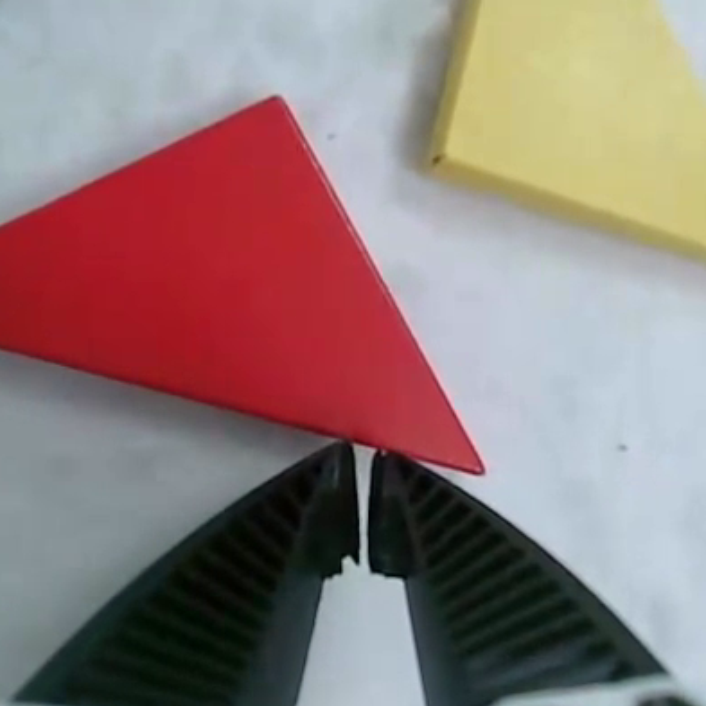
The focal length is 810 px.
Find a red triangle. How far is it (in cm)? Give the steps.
Location: (191, 304)
Edges: (167, 392), (242, 111)
Span in pixels = sqrt((242 - 167)**2 + (392 - 111)**2) = 291 px
Actual span ~ 4.5 cm
Depth = focal length * actual span / span in pixels = 810 * 4.5 / 291 = 12.5 cm
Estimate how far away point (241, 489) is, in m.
0.135
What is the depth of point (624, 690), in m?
0.079
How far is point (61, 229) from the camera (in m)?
0.120
